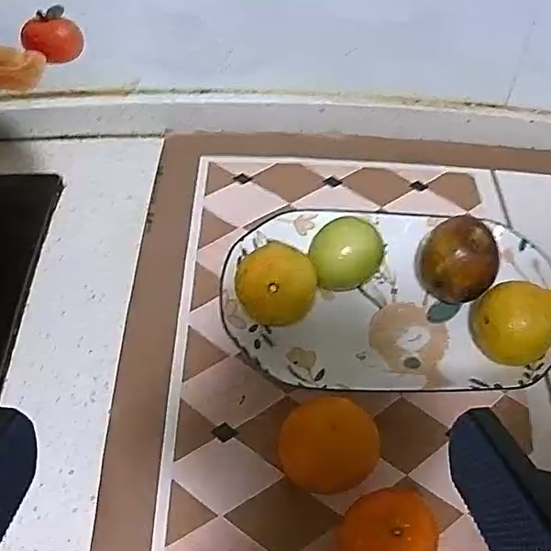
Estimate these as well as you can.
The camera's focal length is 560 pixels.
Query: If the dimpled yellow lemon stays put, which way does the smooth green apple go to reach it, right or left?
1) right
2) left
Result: 1) right
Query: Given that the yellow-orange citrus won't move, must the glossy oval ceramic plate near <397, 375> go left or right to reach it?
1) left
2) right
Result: 1) left
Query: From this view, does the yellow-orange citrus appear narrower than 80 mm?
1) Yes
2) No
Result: 1) Yes
